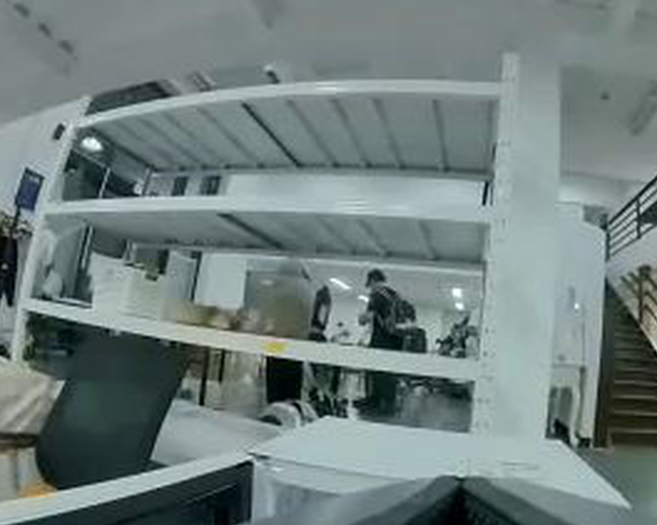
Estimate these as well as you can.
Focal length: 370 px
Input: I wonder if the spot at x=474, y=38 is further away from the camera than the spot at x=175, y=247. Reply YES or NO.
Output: NO
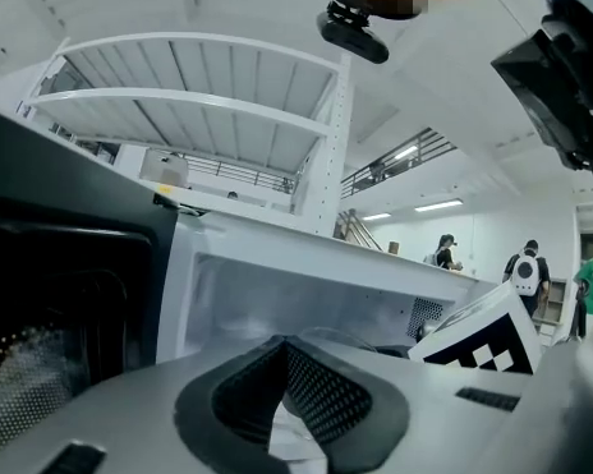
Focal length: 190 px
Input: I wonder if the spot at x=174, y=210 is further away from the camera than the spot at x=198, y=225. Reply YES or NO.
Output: NO
